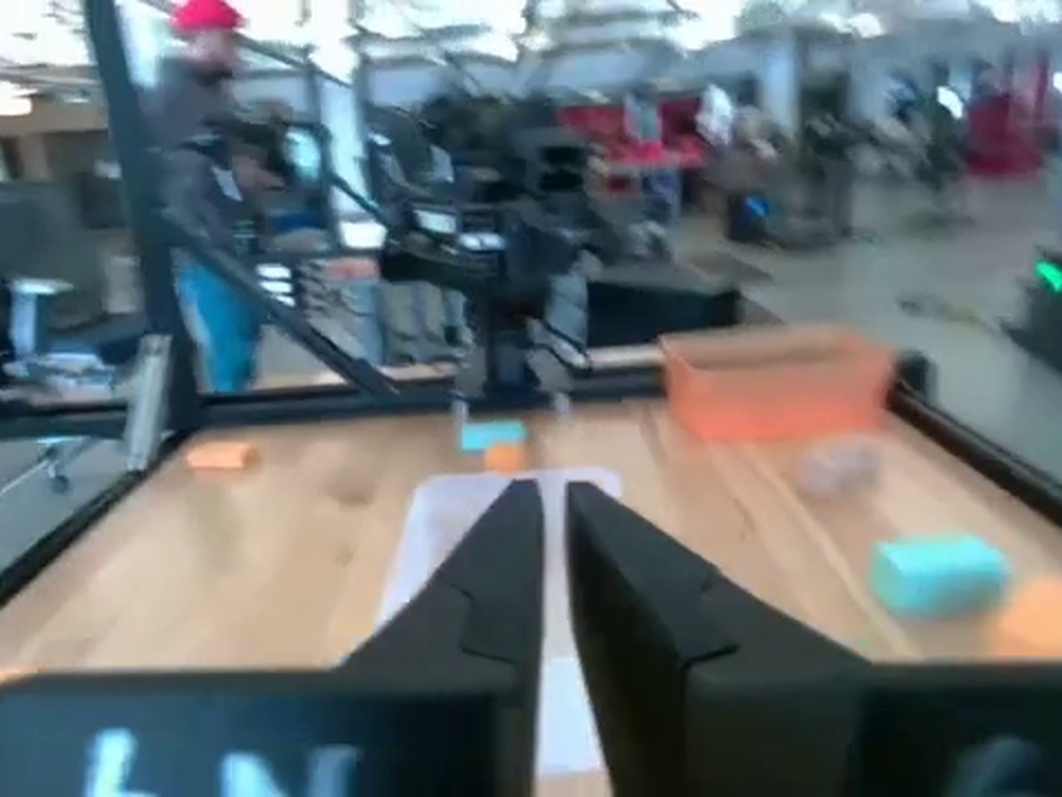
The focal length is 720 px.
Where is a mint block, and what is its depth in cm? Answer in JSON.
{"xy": [941, 574], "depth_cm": 39.9}
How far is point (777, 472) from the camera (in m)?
0.592
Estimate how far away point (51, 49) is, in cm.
323.0
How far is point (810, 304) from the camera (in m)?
4.150
